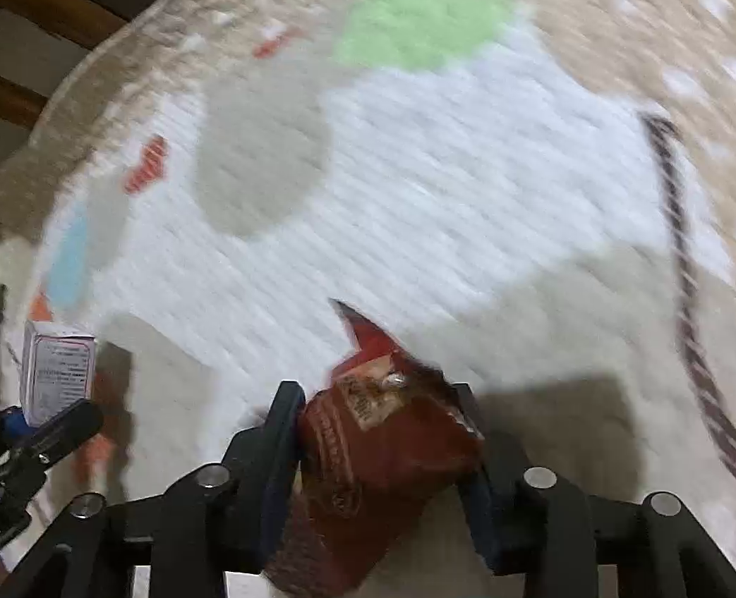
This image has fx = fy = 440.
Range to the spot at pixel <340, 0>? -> Roughly 19.0 centimeters from the viewpoint.
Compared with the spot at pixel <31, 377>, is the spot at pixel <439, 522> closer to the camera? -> Yes
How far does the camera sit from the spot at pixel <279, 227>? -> It's about 17.2 centimeters away.
